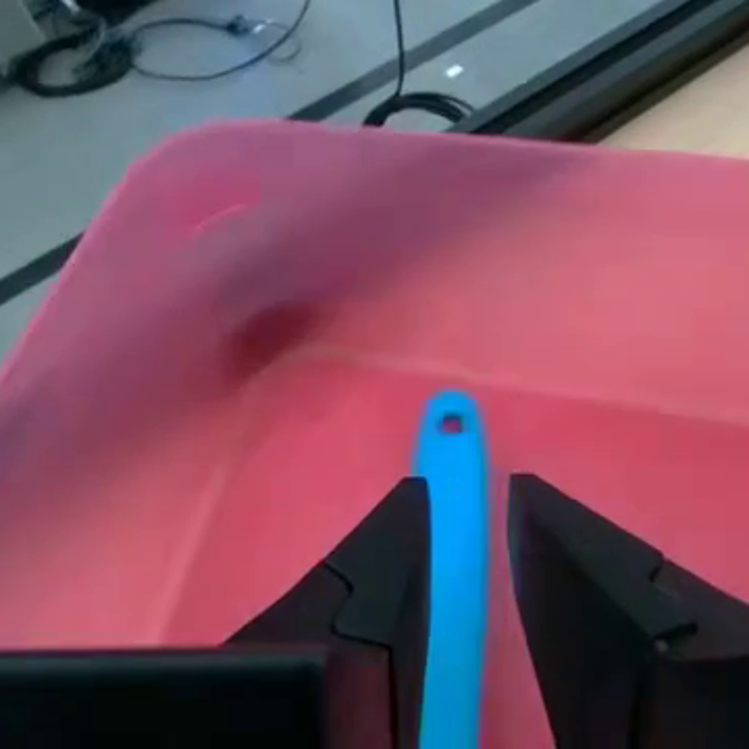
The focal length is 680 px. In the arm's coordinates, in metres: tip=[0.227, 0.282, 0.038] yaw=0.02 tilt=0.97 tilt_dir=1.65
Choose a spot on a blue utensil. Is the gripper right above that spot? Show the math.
Blue utensil: at (450, 450)
Spot straight below the gripper: (464, 567)
Offset right in the picture: about -0.001 m
Offset up in the picture: about 0.027 m
Picture right, in the arm's axes = (cos(yaw), sin(yaw)) = (cos(0.02), sin(0.02)) = (1.000, 0.020)
Picture up, in the arm's axes = (-sin(yaw), cos(yaw)) = (-0.020, 1.000)
Move = offset right * picture right + offset up * picture up = -0.001 * (1.000, 0.020) + 0.027 * (-0.020, 1.000) = (-0.002, 0.027) m
Target = tip + move = (0.227, 0.282) + (-0.002, 0.027) = (0.225, 0.309) m
Distance to move = sqrt((-0.002)^2 + 0.027^2) = 0.027 m
Lined up (within 0.02 m)? 0.027 >= 0.02, so no
